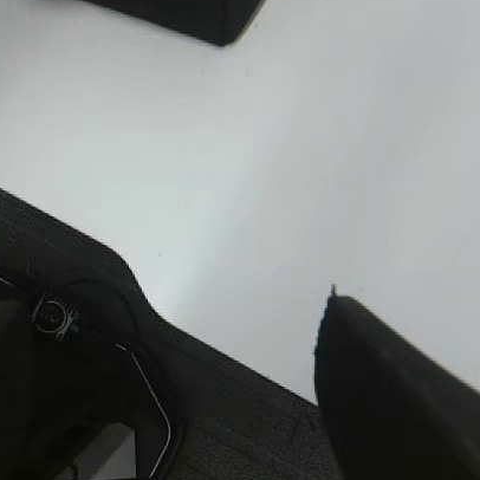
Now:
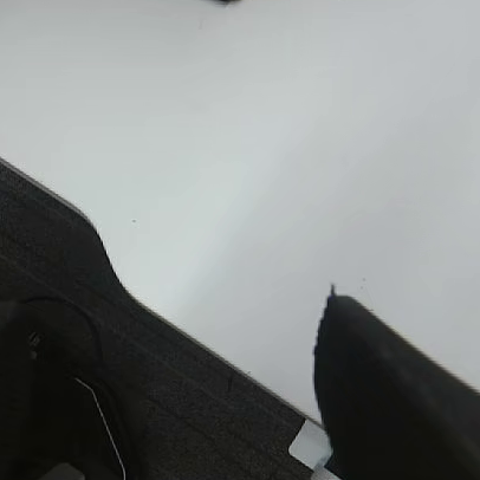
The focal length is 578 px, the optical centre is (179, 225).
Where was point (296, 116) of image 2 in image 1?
[294, 152]
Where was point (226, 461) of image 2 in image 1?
[260, 404]
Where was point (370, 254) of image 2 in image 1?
[367, 275]
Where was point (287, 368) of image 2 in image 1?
[302, 380]
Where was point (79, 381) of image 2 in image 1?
[120, 345]
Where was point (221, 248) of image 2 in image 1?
[238, 280]
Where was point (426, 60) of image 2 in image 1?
[410, 88]
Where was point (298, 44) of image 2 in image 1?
[292, 82]
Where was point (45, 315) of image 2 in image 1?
[81, 287]
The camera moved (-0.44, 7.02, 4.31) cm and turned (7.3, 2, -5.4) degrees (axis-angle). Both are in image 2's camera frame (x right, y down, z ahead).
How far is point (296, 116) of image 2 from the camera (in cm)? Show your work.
Same point in image 1: (294, 152)
Lens distortion: small
Corrected for the turn = (294, 152) rotated by (-7.3, -2, 5.4) degrees = (275, 236)
Shift in y = 236 - 116 = 120 px
Pixels from centre = 236 - 225 = 11 px
Depth = (focal length * move down - pixels from centre * move ahead) / shift = (578 * 7.02 - 11 * 4.31) / 120 = (4057.56 - 47.41) / 120 = 4010.15 / 120 = 33.4 cm
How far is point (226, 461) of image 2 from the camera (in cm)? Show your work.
Same point in image 1: (260, 404)
Lens distortion: small
Corrected for the turn = (260, 404) rotated by (-7.3, -2, 5.4) degrees = (222, 494)
Shift in y = 494 - 461 = 33 px
Pixels from centre = 494 - 225 = 269 px
Depth = (focal length * move down - pixels from centre * move ahead) / shift = (578 * 7.02 - 269 * 4.31) / 33 = (4057.56 - 1159.39) / 33 = 2898.17 / 33 = 87.8 cm
